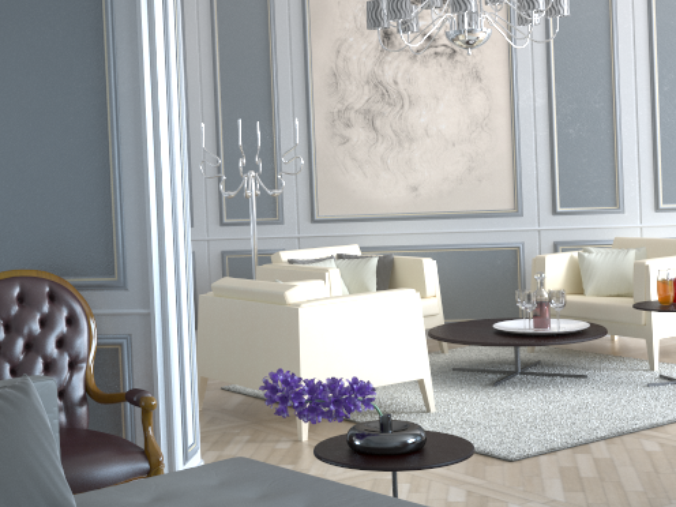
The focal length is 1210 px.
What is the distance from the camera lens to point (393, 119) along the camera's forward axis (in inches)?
295

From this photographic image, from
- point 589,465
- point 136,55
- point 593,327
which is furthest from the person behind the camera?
point 593,327

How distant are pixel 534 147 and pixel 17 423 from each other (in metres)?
5.31

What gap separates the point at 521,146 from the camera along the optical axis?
741 centimetres

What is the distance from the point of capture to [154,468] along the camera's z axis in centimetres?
359

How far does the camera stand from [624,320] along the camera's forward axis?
634 cm

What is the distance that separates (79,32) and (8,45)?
0.26 meters

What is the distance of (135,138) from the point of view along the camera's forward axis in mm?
3972

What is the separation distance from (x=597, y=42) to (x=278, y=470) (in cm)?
490

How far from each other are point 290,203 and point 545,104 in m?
1.67

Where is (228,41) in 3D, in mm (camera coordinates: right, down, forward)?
(-694, -1343, 7578)

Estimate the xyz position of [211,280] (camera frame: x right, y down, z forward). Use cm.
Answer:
(-81, 17, 772)

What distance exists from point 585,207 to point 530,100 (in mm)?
722

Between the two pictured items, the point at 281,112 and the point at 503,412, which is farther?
the point at 281,112

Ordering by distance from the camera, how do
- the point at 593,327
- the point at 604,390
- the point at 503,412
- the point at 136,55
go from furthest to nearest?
the point at 593,327 > the point at 604,390 > the point at 503,412 > the point at 136,55

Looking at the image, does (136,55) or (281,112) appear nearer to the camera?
(136,55)

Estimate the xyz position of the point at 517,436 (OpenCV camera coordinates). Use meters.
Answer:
(0.70, 0.72, 4.91)

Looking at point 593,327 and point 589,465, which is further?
point 593,327

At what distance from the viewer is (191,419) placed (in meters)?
4.25

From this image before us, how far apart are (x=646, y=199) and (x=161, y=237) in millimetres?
4135

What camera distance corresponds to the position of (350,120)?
752 cm

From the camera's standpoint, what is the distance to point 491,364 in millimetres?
6562

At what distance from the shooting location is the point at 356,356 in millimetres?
5153
